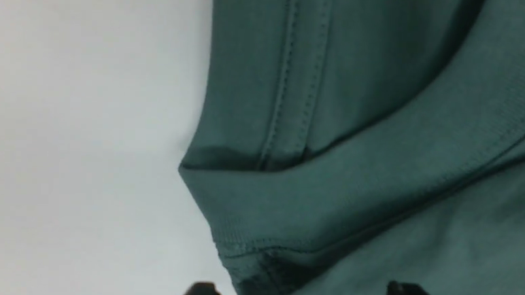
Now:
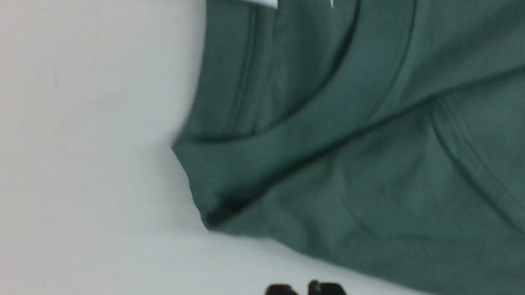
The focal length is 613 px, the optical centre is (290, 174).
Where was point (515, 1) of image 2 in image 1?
out of view
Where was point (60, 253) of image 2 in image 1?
[51, 153]
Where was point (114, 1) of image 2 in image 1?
out of view
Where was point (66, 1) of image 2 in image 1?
out of view
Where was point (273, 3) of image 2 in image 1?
out of view
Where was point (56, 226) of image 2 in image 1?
[42, 112]
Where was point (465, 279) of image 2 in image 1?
out of view
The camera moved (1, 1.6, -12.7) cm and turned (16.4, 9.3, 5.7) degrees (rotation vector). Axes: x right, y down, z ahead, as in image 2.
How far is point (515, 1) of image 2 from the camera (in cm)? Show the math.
In image 1: out of view, so can't triangulate
Depth: about 25.1 cm
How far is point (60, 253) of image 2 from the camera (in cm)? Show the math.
In image 1: (51, 153)
Lens distortion: small
With the camera's turn undone = (51, 153) rotated by (-16.4, -9.3, -5.7) degrees = (-77, 371)
Parallax in x = -77 - 60 = -137 px
Pixels from centre = -77 - 290 = -367 px
Depth = (focal length * move right - pixels from centre * move ahead) / parallax = (613 * 1 - (-367) * (-12.7)) / (-137) = (613 - 4660.9) / (-137) = -4047.9 / (-137) = 29.5 cm
